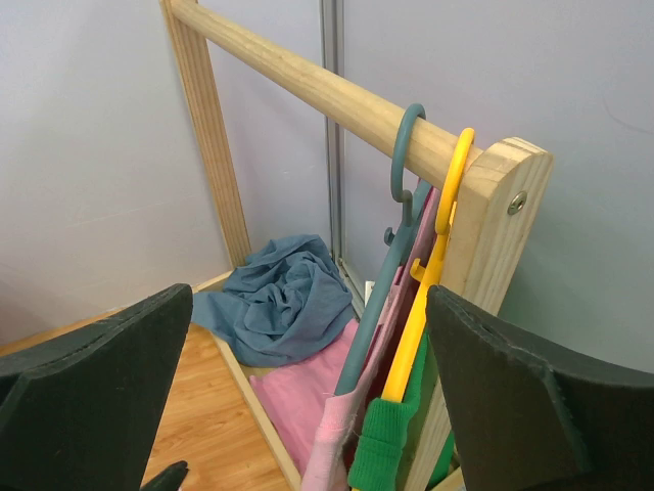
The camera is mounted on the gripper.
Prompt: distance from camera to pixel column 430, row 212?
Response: 27.1 cm

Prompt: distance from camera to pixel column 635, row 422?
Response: 5.2 cm

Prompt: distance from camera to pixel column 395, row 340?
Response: 25.4 cm

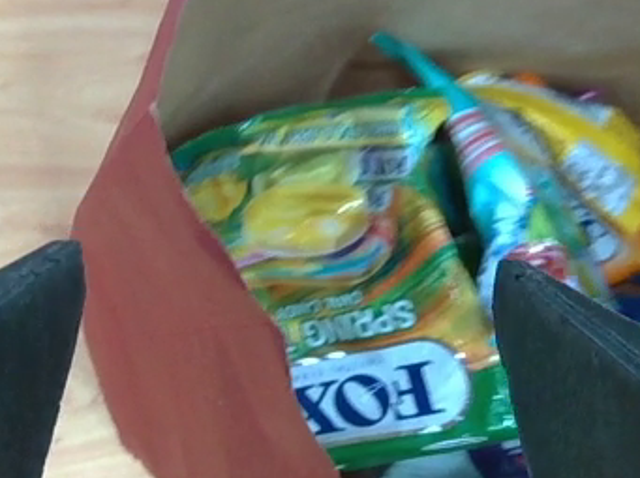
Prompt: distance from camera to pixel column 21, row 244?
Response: 40.0 cm

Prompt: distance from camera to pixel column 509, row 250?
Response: 26.6 cm

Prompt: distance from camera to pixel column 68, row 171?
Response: 41.3 cm

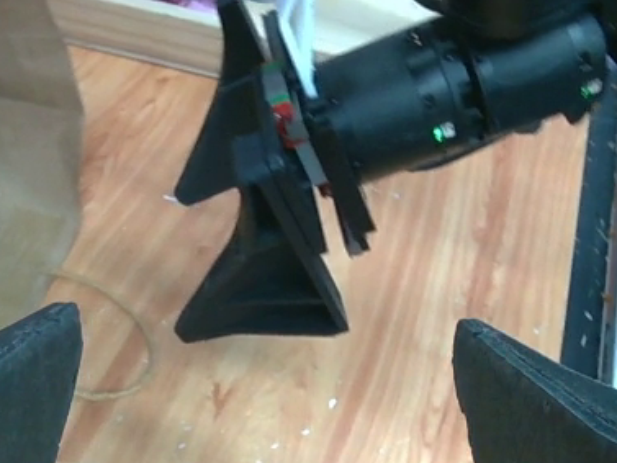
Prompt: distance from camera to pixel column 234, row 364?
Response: 40.4 cm

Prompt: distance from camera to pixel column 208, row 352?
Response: 40.5 cm

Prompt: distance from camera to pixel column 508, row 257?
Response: 50.4 cm

